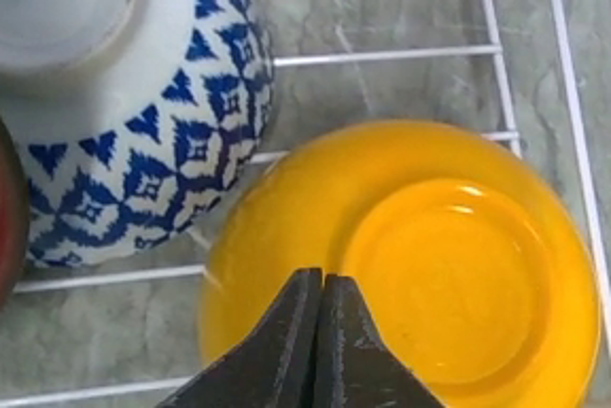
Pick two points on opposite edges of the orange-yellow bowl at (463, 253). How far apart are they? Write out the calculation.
Actual span: about 9.8 cm
Opposite edges: (231, 213), (599, 325)
Span in the image = sqrt((599 - 231)^2 + (325 - 213)^2) = 385 px
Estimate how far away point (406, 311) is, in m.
0.185
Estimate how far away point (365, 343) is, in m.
0.107
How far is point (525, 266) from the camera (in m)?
0.193
